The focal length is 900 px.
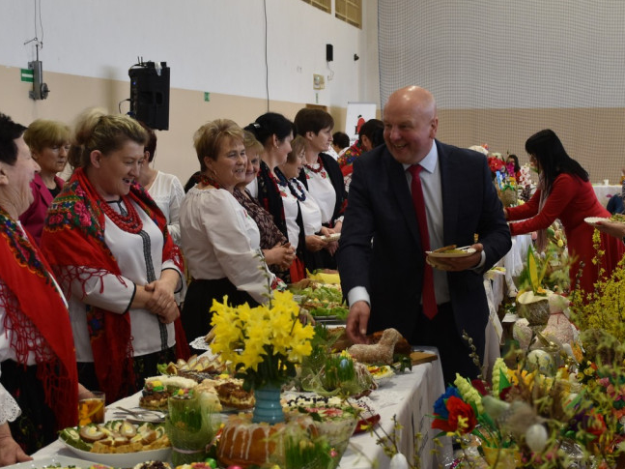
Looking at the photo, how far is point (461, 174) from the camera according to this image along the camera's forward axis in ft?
10.8

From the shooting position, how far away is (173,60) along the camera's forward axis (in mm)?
8181

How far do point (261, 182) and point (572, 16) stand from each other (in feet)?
6.79

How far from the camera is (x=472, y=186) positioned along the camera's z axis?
10.8 ft

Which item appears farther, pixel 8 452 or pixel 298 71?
pixel 298 71

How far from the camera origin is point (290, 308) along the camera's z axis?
6.85 feet

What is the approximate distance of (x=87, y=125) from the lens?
3.59 meters

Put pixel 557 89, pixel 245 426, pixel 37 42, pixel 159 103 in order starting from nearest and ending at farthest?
pixel 245 426 → pixel 557 89 → pixel 37 42 → pixel 159 103

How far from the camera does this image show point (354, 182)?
3.38 metres

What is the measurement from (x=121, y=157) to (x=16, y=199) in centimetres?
68

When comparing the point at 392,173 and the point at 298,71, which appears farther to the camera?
the point at 298,71

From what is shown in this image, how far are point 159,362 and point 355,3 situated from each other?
12979mm

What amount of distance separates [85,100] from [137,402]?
4.46 meters

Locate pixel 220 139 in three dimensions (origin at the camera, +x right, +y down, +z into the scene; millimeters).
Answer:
(-391, -405, 3886)

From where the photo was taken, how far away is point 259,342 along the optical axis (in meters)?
2.06

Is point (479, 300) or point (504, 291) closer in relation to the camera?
point (479, 300)

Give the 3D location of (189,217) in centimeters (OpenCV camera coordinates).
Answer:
(-52, -7, 386)

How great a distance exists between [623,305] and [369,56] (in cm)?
1323

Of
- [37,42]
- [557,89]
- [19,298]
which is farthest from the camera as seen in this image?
[37,42]

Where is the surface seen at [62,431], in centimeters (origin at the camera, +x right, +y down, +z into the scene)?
(-58, 46, 214)

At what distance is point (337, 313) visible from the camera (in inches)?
143

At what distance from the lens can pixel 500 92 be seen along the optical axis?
144 inches

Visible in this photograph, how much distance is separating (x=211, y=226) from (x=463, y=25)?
51.7 inches
